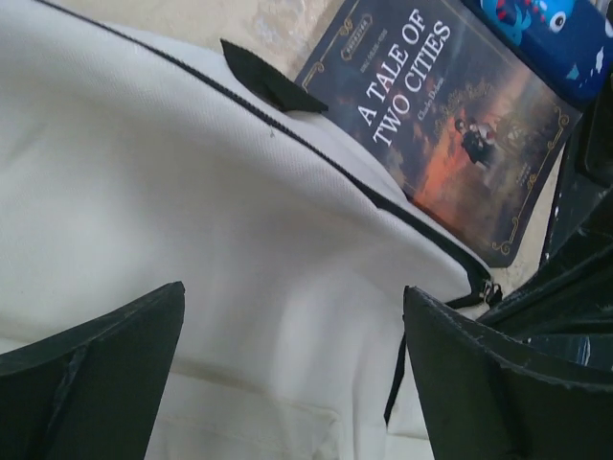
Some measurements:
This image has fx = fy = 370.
Which sits in front relative to the camera, pixel (517, 53) or pixel (286, 407)? Tell me briefly.
Answer:
That's pixel (286, 407).
Let me check the distance from pixel (464, 130) to pixel (300, 358). (in cm) Tell me briefly.
Answer:
Looks like 19.9 centimetres.
ok so pixel (464, 130) and pixel (249, 349), which one is further away from the camera in this shot
Tell me briefly.
Answer:
Pixel (464, 130), I'd say.
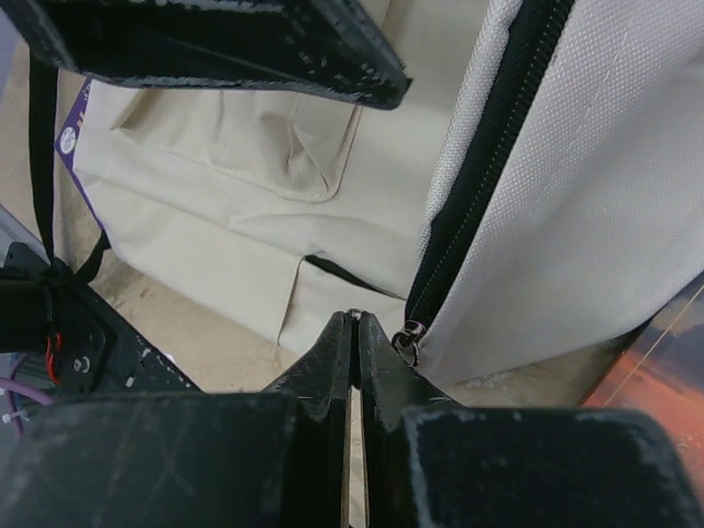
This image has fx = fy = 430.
Which sits in front relative to the camera, pixel (209, 279) or pixel (141, 30)? Tell me briefly.
Answer:
That's pixel (141, 30).
Let me check the distance from pixel (620, 508) to pixel (625, 116). (in cm) Tell me briefly.
Answer:
Looks like 10.3 centimetres.
ok so pixel (345, 150) and pixel (19, 122), which one is further away from the camera in this shot
Tell me briefly.
Answer:
Pixel (19, 122), I'd say.
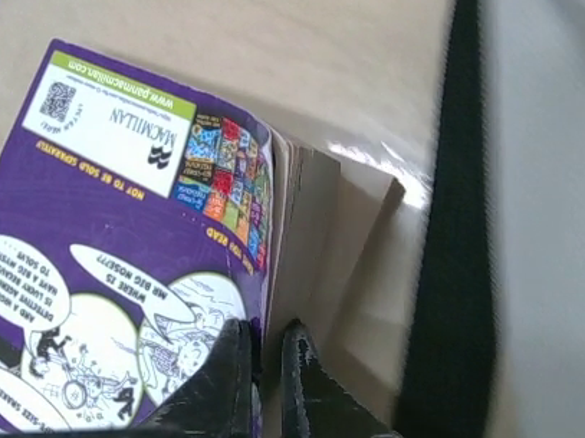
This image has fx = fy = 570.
Which sits in front relative to the camera, pixel (91, 73) or pixel (420, 197)? Tell me briefly.
Answer:
That's pixel (420, 197).
Let me check the distance from pixel (91, 73) to pixel (29, 237). (in cm) Tell me briefly.
Answer:
Looks like 5.7 centimetres.
